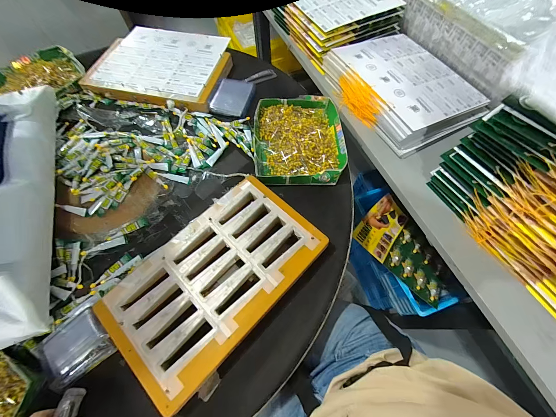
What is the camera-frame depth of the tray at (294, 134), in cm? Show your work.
Edges: (252, 140), (345, 140)
True size across the line of sight ~ 23.0 cm
Size in pixels = 345 - 252 = 93 px
Focal length ~ 250 px
Depth = focal length * true size / size in pixels = 250 * 23.0 / 93 = 61.8 cm
